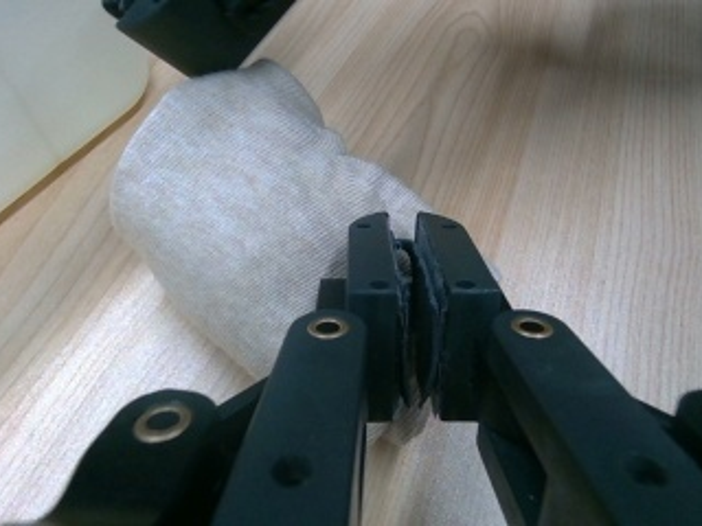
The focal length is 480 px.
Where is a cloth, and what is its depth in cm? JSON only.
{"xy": [240, 191], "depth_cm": 10.1}
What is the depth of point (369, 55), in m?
0.193
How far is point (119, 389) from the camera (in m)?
0.115
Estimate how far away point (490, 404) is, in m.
0.073
